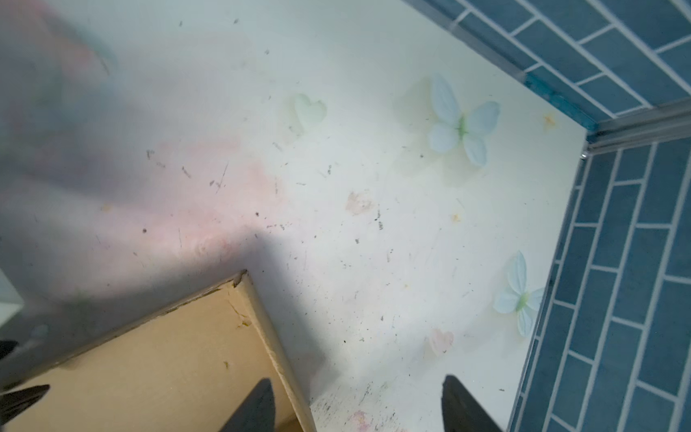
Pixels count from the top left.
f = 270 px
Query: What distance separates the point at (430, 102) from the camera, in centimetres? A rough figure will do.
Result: 33
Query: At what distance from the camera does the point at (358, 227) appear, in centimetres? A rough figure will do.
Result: 31
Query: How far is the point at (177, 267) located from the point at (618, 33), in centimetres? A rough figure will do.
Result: 51
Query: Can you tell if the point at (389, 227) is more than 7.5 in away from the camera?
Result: yes
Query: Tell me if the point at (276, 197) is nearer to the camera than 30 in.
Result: yes
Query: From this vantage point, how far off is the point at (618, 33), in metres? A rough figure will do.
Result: 0.30
